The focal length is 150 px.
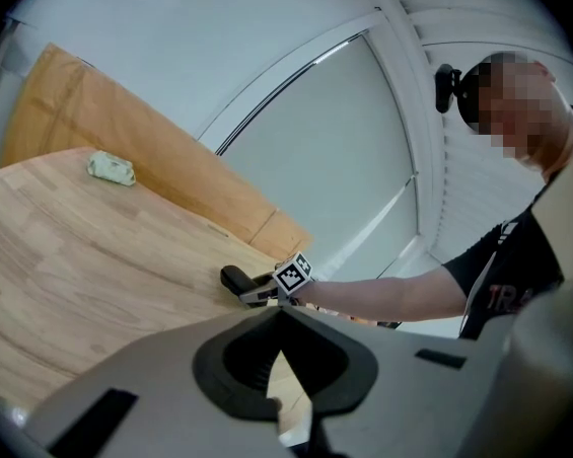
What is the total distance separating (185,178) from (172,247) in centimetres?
35.6

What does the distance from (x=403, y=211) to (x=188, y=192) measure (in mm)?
2748

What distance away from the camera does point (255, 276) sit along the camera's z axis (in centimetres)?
60.5

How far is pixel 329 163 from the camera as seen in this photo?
1111mm

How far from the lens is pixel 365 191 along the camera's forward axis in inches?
58.11

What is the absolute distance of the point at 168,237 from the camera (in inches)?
15.17

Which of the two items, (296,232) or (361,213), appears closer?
(296,232)

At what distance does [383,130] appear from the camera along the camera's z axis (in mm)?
1191

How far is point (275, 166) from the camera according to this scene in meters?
0.925

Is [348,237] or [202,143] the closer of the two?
[202,143]

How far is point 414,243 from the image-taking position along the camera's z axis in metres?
2.899

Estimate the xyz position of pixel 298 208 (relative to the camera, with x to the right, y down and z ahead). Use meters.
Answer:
(0.096, -0.164, 1.195)

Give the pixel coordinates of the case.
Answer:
(112,168)

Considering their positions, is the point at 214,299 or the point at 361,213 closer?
the point at 214,299

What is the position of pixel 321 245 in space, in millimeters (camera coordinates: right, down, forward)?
(377, 177, 1597)

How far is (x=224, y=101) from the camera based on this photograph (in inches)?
20.64

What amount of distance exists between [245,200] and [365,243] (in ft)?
6.080

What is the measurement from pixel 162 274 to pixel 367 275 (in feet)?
9.993
